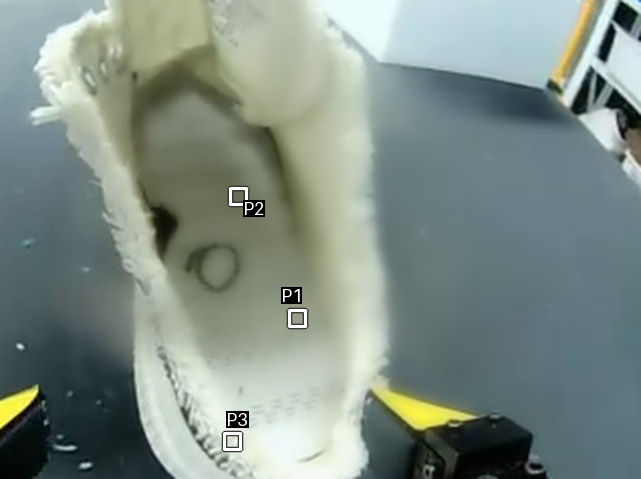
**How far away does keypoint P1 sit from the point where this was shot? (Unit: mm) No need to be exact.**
Approx. 160 mm.

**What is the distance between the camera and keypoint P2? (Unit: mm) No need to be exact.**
Approx. 198 mm.

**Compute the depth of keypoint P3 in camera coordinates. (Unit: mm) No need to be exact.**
Approx. 89 mm.

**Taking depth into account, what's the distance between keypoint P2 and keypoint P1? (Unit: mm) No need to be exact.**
Approx. 69 mm.

